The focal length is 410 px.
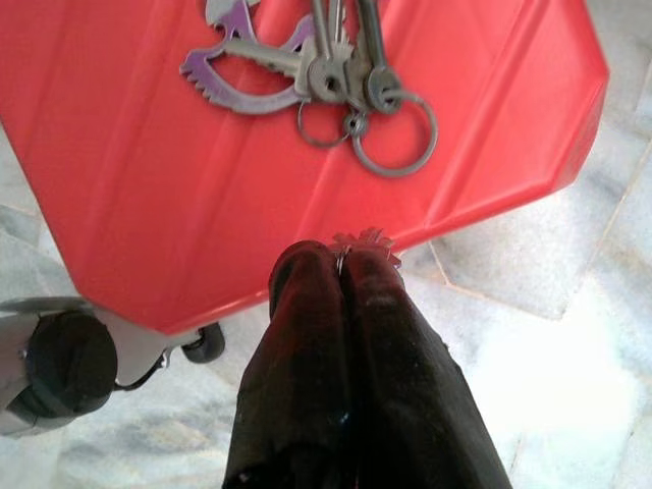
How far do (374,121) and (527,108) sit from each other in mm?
64

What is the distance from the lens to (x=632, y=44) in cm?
55.3

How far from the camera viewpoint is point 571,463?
0.62m

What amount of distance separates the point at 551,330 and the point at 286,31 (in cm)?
59.8

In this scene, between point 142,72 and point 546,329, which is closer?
point 142,72

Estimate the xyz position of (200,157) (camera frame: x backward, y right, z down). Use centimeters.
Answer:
(-19.2, -5.7, -3.7)

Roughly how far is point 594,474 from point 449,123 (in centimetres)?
70.6

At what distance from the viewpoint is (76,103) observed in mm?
200

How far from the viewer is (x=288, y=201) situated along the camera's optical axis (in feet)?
0.62

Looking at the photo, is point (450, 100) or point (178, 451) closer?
point (450, 100)

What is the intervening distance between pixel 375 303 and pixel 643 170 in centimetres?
67.1

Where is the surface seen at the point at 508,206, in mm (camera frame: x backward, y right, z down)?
(-178, 81, -13)

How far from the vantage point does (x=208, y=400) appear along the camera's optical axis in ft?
2.27

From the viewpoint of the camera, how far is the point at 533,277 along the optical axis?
0.60 meters

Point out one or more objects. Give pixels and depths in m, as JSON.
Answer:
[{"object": "red stool", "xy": [153, 193], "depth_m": 0.199}, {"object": "keys", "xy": [336, 77], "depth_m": 0.172}]

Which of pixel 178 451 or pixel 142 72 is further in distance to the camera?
pixel 178 451

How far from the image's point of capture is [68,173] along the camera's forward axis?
0.21 meters

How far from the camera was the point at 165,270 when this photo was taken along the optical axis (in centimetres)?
20.4
